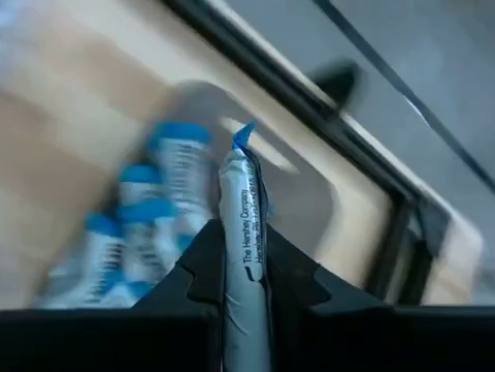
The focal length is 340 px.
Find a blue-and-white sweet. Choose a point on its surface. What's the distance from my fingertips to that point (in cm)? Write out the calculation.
Where the fingertips would meet: at (246, 241), depth ≈ 10.9 cm
Blue-and-white sweet: at (239, 223), depth ≈ 8.4 cm
Forward = object depth − fingertip depth = 8.4 − 10.9 = -2.5 cm
Right of the fingertips ≈ -0.4 cm
Down from the fingertips ≈ -0.9 cm
Straight-line distance = √(forward² + right² + down²) = √((-2.5)² + (-0.4)² + (-0.9)²) = 2.7 cm
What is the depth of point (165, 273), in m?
0.223
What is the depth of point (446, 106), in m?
1.708
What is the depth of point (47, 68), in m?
0.236
